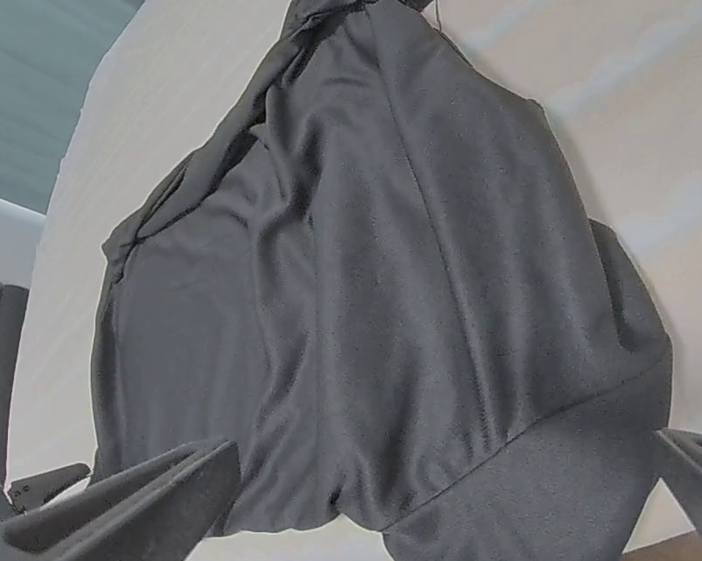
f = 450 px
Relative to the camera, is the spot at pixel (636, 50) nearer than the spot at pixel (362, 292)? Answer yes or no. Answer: Yes.
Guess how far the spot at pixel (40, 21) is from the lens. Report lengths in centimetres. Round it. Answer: 147 cm.
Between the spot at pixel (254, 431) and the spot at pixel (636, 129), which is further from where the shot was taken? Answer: The spot at pixel (254, 431).
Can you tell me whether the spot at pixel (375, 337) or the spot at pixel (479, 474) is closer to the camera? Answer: The spot at pixel (479, 474).
